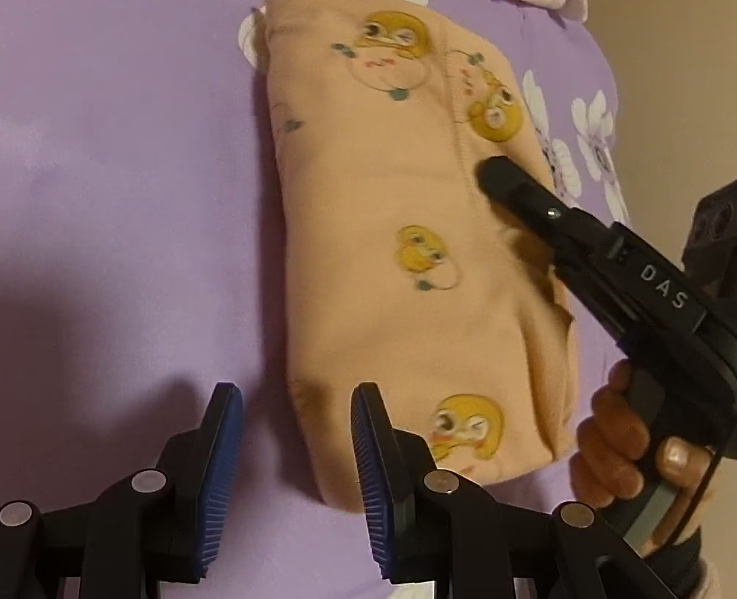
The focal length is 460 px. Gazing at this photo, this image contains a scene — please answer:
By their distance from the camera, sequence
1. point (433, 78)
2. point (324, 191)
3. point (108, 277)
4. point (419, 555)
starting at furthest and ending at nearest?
1. point (433, 78)
2. point (324, 191)
3. point (108, 277)
4. point (419, 555)

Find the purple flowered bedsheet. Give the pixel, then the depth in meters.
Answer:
(12, 217), 0.108 meters

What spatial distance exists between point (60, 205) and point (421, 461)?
133 mm

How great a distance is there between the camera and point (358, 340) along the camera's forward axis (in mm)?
145

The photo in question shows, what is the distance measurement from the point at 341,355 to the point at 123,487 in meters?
0.08

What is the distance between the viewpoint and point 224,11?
0.20 m

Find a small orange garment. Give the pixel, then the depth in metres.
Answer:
[381,232], 0.157 metres

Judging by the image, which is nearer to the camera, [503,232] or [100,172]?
[100,172]

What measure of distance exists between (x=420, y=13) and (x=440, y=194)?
0.10m

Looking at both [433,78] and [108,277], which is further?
[433,78]

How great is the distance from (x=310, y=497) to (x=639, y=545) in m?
0.16

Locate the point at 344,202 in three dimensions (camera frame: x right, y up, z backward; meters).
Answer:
(-0.008, 0.033, -0.154)

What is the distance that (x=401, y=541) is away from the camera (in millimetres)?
70

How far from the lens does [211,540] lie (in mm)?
71

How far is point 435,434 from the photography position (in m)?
0.15

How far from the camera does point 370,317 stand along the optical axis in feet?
0.49

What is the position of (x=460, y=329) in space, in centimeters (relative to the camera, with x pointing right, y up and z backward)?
(3.4, -1.1, -16.3)

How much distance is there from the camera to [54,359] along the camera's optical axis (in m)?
0.11

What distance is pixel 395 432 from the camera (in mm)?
97
